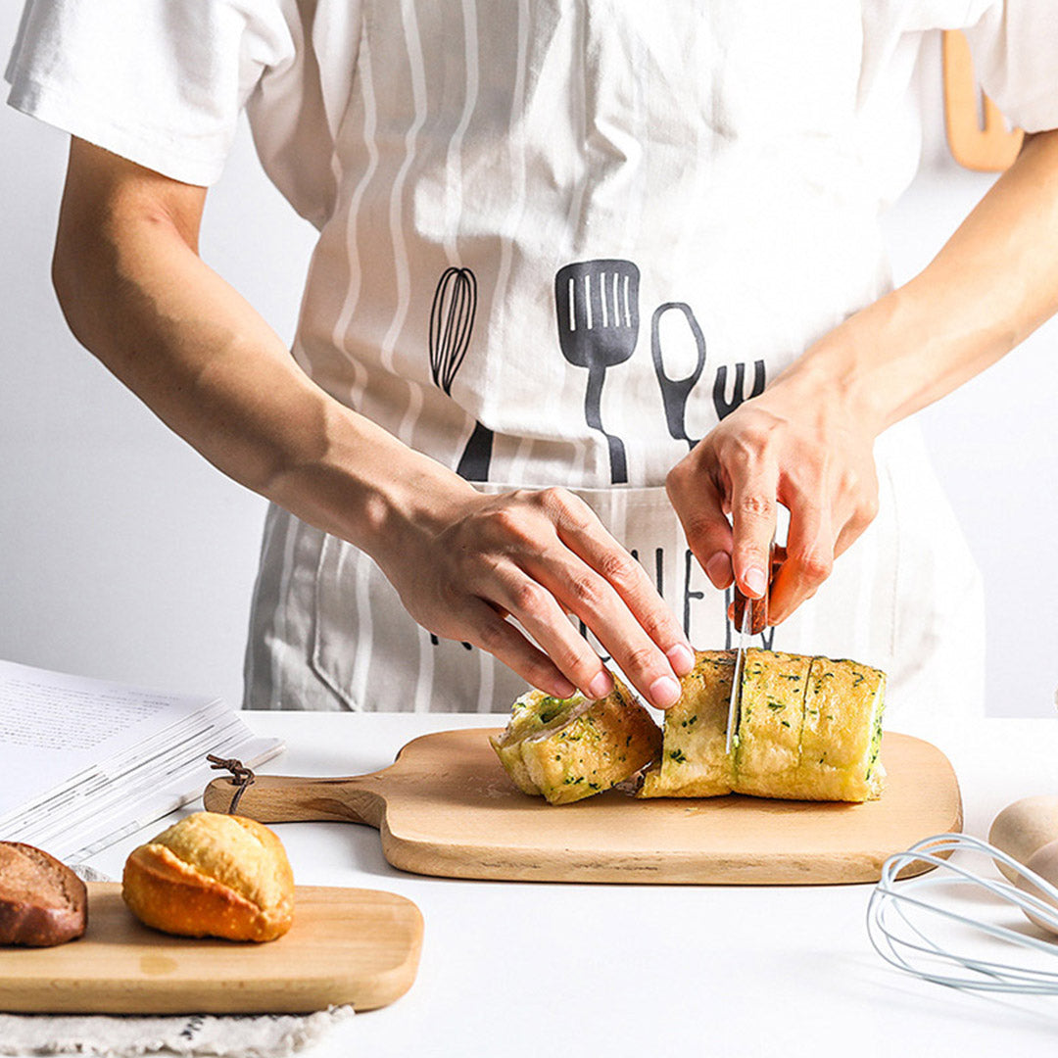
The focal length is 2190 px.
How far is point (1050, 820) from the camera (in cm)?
110.7
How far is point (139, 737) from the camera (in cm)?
127.2
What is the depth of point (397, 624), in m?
1.464
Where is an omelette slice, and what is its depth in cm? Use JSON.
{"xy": [577, 743], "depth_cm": 118.8}
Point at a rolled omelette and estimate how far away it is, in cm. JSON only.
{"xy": [775, 730], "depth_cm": 120.2}
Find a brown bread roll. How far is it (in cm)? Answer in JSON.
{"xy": [213, 880], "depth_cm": 100.3}
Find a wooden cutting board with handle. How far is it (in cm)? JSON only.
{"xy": [611, 829], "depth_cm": 116.1}
